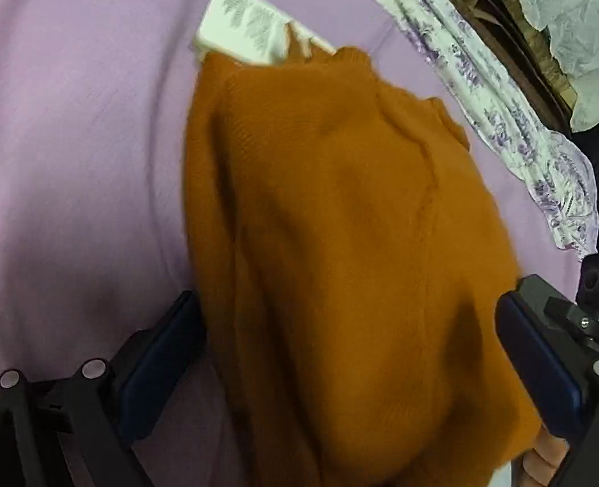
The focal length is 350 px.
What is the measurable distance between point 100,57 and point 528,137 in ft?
1.59

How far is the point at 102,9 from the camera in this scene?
0.10 meters

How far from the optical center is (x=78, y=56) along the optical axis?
92mm

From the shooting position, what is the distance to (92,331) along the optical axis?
81 millimetres

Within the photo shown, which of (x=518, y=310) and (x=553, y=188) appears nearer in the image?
(x=518, y=310)

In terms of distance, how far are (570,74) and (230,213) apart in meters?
0.86

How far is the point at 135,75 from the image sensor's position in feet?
0.35

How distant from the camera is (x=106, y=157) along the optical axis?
0.311 ft

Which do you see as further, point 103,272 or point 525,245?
point 525,245

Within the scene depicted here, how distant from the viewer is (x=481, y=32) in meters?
0.48

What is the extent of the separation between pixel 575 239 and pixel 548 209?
0.17m

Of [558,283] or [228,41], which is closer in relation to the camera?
[228,41]

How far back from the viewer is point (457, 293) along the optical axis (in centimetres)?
10.2

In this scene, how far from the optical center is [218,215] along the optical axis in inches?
4.20

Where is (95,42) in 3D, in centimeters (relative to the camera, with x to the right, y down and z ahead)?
(-7.8, -6.8, 9.6)

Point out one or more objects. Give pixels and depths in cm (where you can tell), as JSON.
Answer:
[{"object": "purple-flowered quilt", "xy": [446, 52], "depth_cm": 30.3}, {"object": "lilac bedsheet", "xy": [42, 108]}, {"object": "orange knit sweater", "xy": [343, 256]}, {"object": "white care label", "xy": [248, 23], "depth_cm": 15.1}]

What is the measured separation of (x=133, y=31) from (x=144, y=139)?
0.05 meters

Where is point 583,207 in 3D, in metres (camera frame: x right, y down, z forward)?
(0.555, -0.054, 0.521)
